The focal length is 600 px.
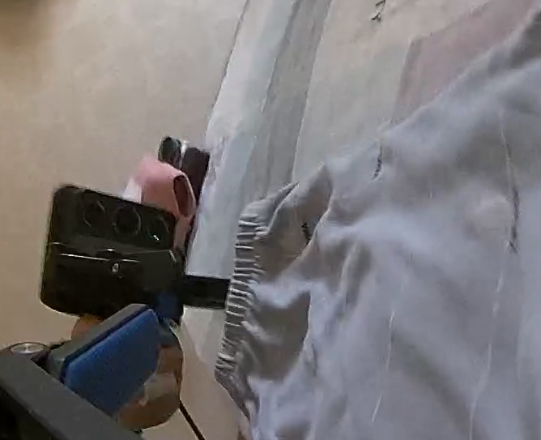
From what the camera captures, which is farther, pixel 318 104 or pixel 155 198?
pixel 155 198

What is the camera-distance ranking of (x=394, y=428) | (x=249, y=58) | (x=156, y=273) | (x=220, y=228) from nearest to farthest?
(x=394, y=428)
(x=156, y=273)
(x=220, y=228)
(x=249, y=58)

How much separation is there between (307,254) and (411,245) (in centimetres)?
10.9

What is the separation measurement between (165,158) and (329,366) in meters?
0.914

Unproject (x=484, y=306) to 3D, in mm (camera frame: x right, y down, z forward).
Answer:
(62, 26, 168)

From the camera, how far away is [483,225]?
0.579ft

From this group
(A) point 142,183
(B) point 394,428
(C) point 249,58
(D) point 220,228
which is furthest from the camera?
(A) point 142,183

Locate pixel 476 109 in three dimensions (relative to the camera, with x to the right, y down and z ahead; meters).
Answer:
(0.067, -0.036, 0.187)

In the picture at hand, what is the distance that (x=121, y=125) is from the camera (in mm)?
1855

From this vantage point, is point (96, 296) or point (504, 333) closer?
point (504, 333)

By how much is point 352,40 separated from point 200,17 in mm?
1606

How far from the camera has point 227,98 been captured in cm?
111.7

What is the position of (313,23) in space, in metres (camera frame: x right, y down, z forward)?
(0.039, -0.190, 0.563)

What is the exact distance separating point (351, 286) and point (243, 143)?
1.775ft

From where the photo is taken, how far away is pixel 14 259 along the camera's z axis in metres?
1.766

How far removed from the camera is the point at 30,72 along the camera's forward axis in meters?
1.785

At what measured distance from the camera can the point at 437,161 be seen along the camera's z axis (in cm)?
21.4

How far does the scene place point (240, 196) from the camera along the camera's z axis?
0.694 meters

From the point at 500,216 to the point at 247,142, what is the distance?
0.590m

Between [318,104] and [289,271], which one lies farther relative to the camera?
[318,104]

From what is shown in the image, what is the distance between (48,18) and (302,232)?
1765mm

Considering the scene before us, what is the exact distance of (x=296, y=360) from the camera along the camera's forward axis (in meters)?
0.315

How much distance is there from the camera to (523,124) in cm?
16.0
